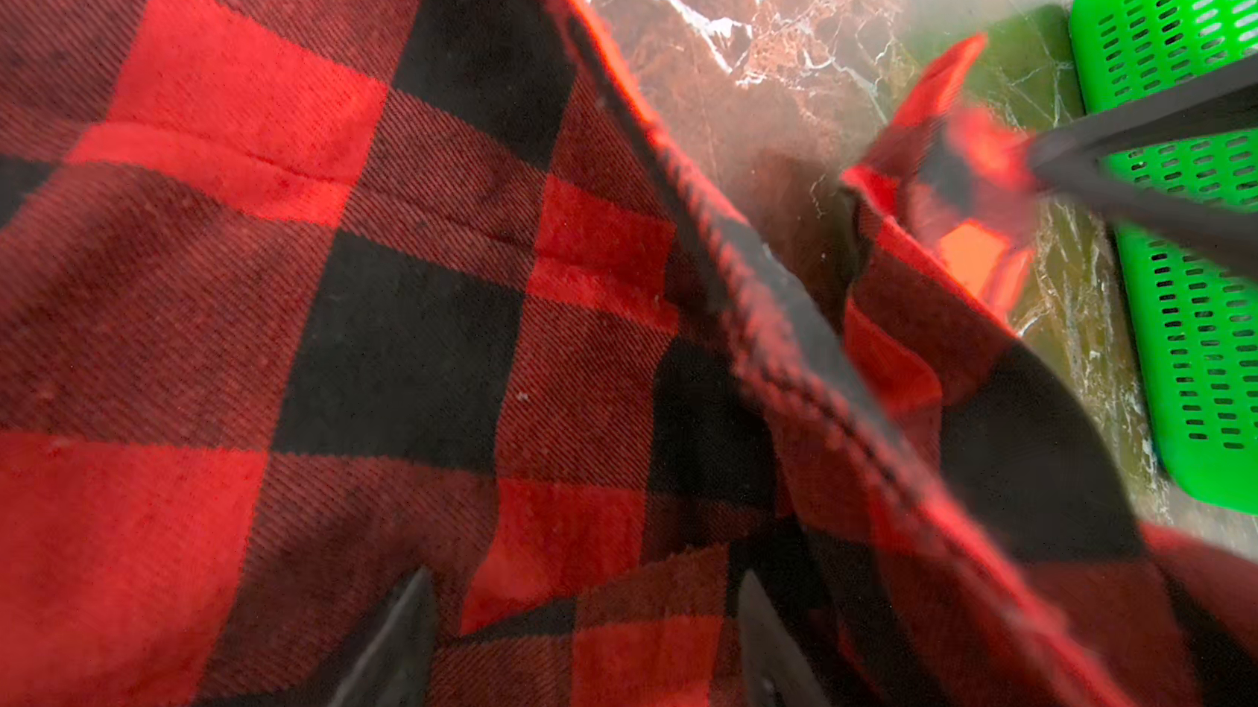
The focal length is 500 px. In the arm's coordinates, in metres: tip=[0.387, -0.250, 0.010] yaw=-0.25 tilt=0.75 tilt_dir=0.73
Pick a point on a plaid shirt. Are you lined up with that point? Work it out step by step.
Plaid shirt: at (326, 305)
Where the gripper would land if lowered vertically: (561, 593)
Gap right in the image ≈ -0.044 m
Gap up in the image ≈ 0.052 m
Image right, in the arm's axes = (cos(yaw), sin(yaw)) = (cos(-0.25), sin(-0.25)) = (0.969, -0.247)
Image up, in the arm's axes = (-sin(yaw), cos(yaw)) = (0.247, 0.969)
Move = gap right · image right + gap up · image up = -0.044 · (0.969, -0.247) + 0.052 · (0.247, 0.969) = (-0.030, 0.061) m
Target = tip + move = (0.387, -0.250) + (-0.030, 0.061) = (0.357, -0.189) m
Distance to move = √((-0.030)² + 0.061²) = 0.068 m
Lined up (within 0.02 m)? 0.068 ≥ 0.02, so no
